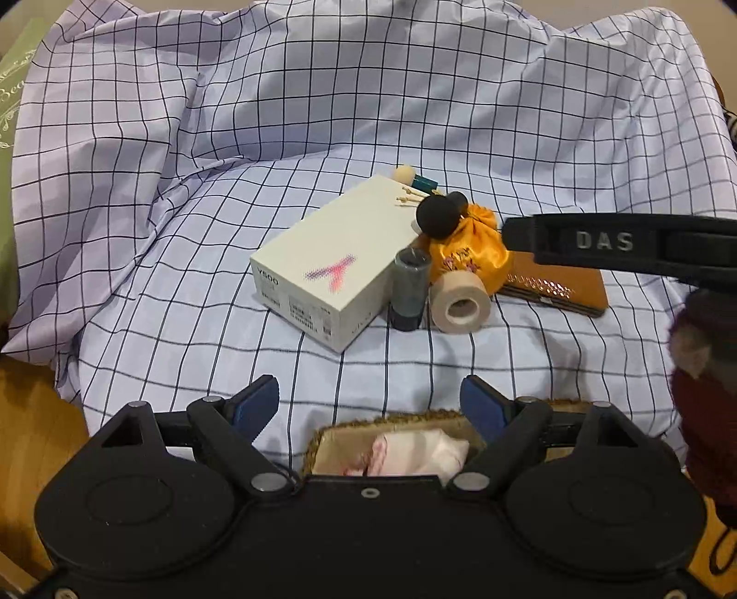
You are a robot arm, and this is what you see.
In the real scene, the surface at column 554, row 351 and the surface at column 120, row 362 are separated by 0.393 metres, point to point.
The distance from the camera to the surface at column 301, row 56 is 0.362 metres.
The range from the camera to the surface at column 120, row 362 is 0.249 metres.
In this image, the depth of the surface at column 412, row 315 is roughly 0.276 metres.
